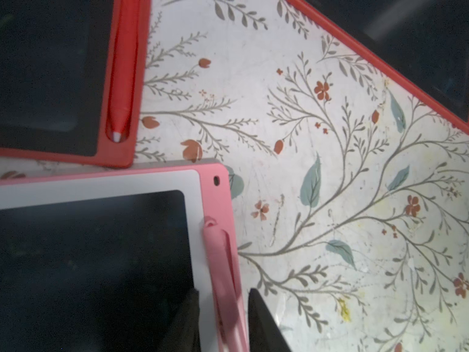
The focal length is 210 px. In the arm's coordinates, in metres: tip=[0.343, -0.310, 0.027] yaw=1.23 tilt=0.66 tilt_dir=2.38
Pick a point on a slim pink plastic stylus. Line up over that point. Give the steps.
Slim pink plastic stylus: at (220, 254)
Spot straight below the gripper: (218, 294)
Offset right in the picture ≈ 0.001 m
Offset up in the picture ≈ 0.017 m
Picture right, in the arm's axes = (cos(yaw), sin(yaw)) = (cos(1.23), sin(1.23)) = (0.334, 0.942)
Picture up, in the arm's axes = (-sin(yaw), cos(yaw)) = (-0.942, 0.334)
Move = offset right × picture right + offset up × picture up = 0.001 × (0.334, 0.942) + 0.017 × (-0.942, 0.334) = (-0.016, 0.007) m
New position = tip + move = (0.343, -0.310) + (-0.016, 0.007) = (0.327, -0.303) m
Length of the move = √((-0.016)² + 0.007²) = 0.017 m
Lined up already (within 0.02 m)? 0.017 < 0.02, so yes
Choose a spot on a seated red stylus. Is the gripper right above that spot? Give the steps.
Seated red stylus: at (121, 69)
Spot straight below the gripper: (218, 294)
Offset right in the picture ≈ -0.047 m
Offset up in the picture ≈ 0.100 m
Picture right, in the arm's axes = (cos(yaw), sin(yaw)) = (cos(1.23), sin(1.23)) = (0.334, 0.942)
Picture up, in the arm's axes = (-sin(yaw), cos(yaw)) = (-0.942, 0.334)
Move = offset right × picture right + offset up × picture up = -0.047 × (0.334, 0.942) + 0.100 × (-0.942, 0.334) = (-0.110, -0.011) m
New position = tip + move = (0.343, -0.310) + (-0.110, -0.011) = (0.233, -0.321) m
Length of the move = √((-0.110)² + (-0.011)²) = 0.111 m
Lined up (within 0.02 m)? 0.111 ≥ 0.02, so no
